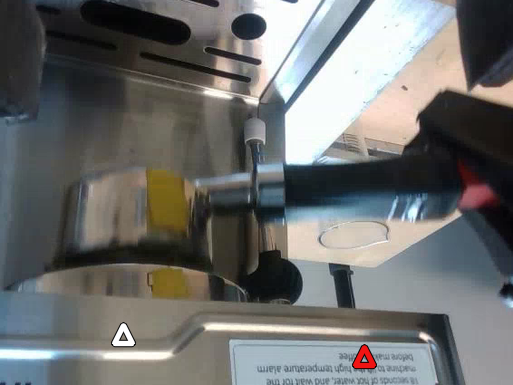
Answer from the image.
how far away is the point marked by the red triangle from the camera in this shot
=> ~17.1 cm
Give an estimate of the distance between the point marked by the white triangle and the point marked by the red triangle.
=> ~7.3 cm
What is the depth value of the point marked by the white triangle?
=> ~14.9 cm
